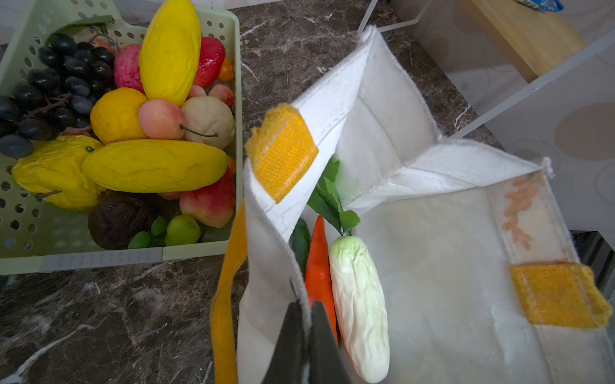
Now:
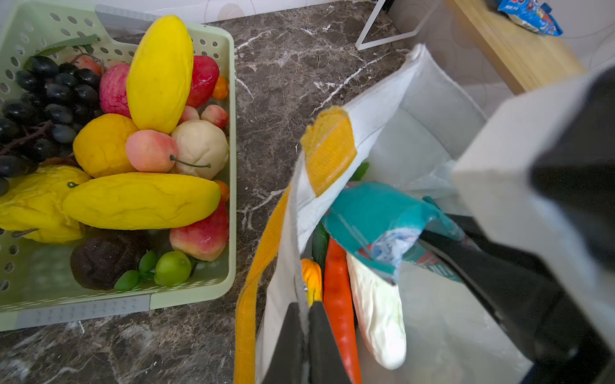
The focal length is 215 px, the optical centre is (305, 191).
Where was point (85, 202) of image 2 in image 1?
[102, 162]
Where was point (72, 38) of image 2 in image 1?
[89, 17]
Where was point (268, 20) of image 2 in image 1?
[272, 9]
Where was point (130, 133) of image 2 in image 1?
[142, 103]
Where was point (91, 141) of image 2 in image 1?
[107, 110]
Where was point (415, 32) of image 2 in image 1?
[416, 20]
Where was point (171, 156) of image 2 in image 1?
[181, 125]
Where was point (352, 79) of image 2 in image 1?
hidden
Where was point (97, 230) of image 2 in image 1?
[112, 193]
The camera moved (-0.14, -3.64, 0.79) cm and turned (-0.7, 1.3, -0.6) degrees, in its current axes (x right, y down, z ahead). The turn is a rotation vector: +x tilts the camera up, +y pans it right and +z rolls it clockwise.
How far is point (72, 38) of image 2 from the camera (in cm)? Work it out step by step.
Match in image 1: (89, 17)
Lens distortion: small, but non-square pixels can throw off triangulation
Estimated depth ≈ 25.0 cm
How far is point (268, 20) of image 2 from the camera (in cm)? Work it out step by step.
Match in image 1: (272, 9)
Lens distortion: small, but non-square pixels can throw off triangulation
Estimated depth ≈ 41.7 cm
